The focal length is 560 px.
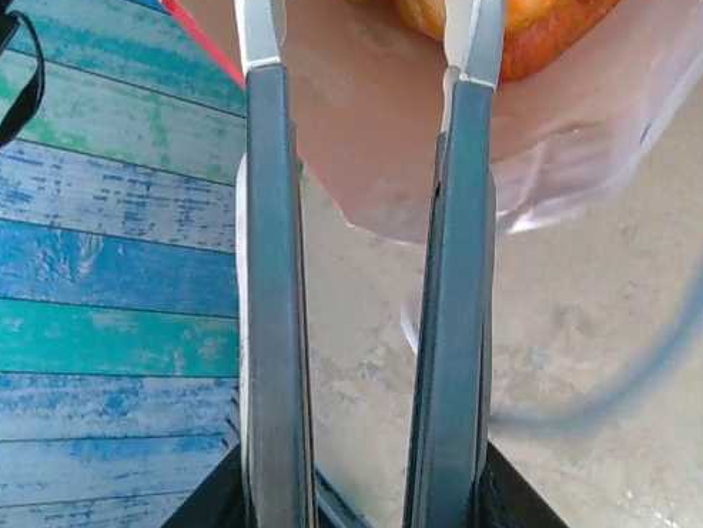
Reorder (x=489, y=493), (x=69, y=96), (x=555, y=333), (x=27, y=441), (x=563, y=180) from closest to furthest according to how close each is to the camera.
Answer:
1. (x=489, y=493)
2. (x=563, y=180)
3. (x=555, y=333)
4. (x=69, y=96)
5. (x=27, y=441)

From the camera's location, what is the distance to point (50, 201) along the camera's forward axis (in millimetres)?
575

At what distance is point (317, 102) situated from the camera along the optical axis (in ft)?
0.815

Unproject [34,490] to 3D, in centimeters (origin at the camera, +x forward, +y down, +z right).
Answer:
(63.0, 25.8, -36.2)

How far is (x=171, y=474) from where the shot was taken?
714 millimetres

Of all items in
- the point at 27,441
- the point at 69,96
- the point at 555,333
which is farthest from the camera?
the point at 27,441

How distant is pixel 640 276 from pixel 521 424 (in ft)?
0.374

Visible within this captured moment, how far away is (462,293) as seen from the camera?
8.5 centimetres

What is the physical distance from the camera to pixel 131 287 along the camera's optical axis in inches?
25.06

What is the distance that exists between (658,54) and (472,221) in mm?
130

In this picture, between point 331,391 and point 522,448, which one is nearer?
point 522,448

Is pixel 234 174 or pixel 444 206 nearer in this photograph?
pixel 444 206

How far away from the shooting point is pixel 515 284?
1.165 ft

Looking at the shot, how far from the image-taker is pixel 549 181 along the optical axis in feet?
0.633

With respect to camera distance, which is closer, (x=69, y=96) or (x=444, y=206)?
(x=444, y=206)

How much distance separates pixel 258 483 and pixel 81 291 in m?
0.603

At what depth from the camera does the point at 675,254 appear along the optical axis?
272mm

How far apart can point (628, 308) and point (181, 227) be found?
50.1 cm

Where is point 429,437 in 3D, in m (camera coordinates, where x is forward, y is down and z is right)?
(0.080, 0.025, 0.011)

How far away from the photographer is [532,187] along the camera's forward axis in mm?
197

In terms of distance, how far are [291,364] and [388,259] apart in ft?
1.301

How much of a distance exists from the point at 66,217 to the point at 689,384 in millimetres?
573

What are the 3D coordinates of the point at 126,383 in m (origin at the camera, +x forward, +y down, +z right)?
(0.657, 0.141, -0.266)
